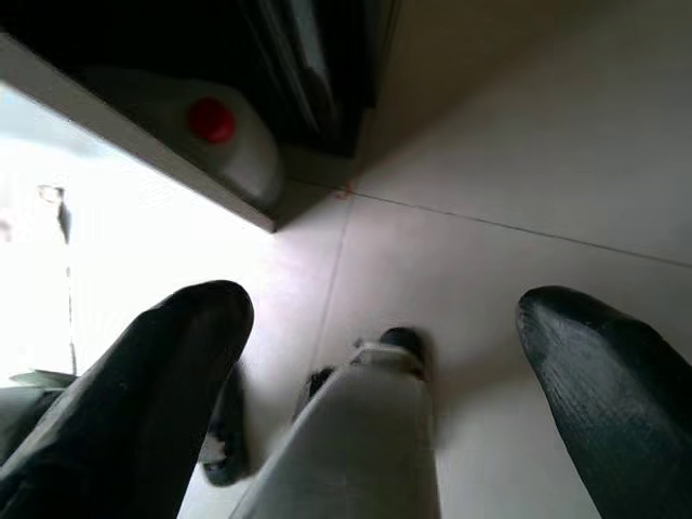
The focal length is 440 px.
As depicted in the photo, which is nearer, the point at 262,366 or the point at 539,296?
the point at 539,296

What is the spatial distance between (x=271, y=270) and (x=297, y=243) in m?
0.057

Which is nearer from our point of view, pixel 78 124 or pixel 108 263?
pixel 78 124

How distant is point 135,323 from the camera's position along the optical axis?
7.4 centimetres

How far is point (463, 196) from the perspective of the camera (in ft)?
2.156

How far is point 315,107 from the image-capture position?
51.7 centimetres

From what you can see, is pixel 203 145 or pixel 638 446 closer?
pixel 638 446

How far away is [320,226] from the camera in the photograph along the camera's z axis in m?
0.662

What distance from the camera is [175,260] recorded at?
26.44 inches

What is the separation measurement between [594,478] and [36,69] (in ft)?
0.783

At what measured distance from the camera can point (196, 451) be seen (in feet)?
0.254

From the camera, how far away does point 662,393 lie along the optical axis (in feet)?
0.202

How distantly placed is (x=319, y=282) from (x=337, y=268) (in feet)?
0.114

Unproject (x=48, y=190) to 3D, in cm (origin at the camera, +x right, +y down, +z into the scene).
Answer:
(-47.8, -10.4, 69.5)

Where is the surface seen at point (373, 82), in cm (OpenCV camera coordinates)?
(3.8, -23.1, 57.9)

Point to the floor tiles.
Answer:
[520,162]

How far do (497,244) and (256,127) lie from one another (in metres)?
0.383

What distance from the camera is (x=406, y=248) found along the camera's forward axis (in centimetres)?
65.2
